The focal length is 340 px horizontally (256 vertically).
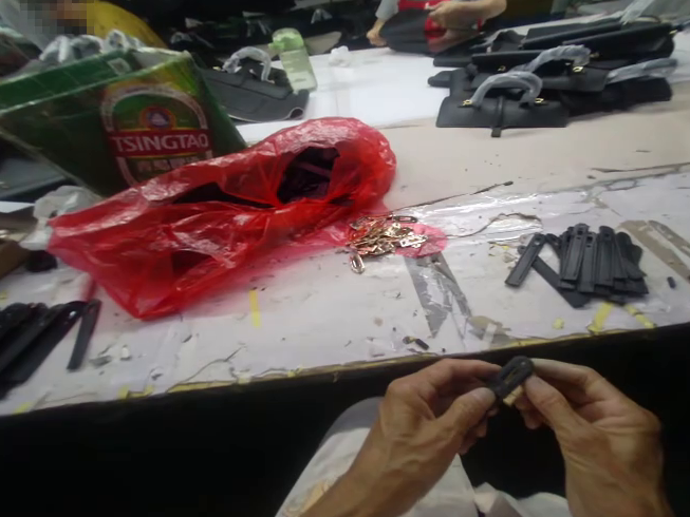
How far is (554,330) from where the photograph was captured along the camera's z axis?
1.162ft

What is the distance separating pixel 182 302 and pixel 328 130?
1.248ft

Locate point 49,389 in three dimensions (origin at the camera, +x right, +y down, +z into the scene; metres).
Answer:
(-0.325, 0.191, 0.441)

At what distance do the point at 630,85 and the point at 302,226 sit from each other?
821mm

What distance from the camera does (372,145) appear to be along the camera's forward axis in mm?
503

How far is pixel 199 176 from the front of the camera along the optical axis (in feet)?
1.575

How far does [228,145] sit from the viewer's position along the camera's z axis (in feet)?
2.232

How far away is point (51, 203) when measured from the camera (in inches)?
27.46

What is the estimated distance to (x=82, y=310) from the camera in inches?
20.55

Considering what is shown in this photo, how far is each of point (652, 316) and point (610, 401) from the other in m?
0.202

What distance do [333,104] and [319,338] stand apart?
35.20 inches

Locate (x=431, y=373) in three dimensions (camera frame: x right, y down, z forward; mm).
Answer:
(66, 113, 258)

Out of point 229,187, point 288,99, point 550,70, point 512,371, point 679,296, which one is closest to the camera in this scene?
point 512,371

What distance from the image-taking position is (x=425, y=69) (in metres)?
1.034

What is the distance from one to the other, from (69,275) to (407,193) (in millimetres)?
563

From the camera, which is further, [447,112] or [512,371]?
[447,112]

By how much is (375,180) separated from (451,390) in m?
0.413

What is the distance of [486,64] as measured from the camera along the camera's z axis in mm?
723

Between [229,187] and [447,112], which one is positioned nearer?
[229,187]

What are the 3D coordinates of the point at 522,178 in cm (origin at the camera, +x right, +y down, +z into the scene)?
(31.1, -18.6, 53.7)

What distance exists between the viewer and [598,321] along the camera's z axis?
13.70 inches

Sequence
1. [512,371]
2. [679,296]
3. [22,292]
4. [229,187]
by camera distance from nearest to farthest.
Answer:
1. [512,371]
2. [679,296]
3. [229,187]
4. [22,292]

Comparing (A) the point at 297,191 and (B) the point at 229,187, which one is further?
(A) the point at 297,191
